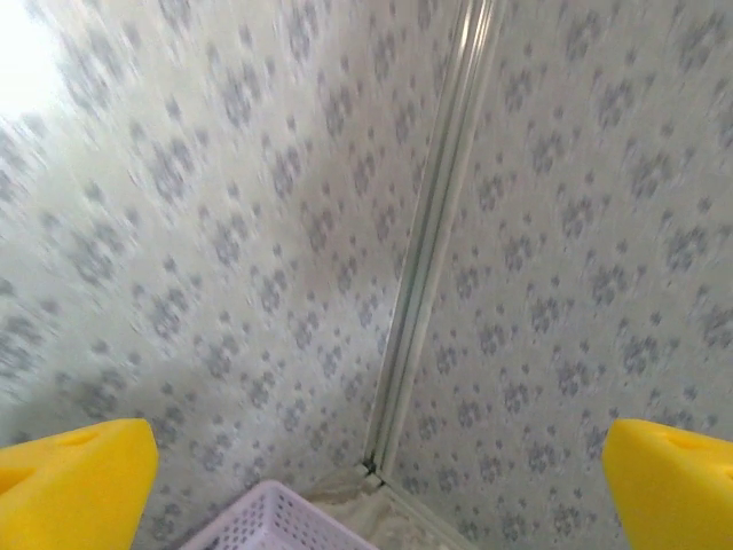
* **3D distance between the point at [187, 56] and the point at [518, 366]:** 0.524 m
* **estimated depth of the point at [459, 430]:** 0.692 m
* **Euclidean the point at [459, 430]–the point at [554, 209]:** 0.362 m
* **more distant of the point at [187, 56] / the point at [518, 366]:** the point at [518, 366]
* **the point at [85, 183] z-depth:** 0.319 m
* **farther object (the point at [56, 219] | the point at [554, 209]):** the point at [554, 209]
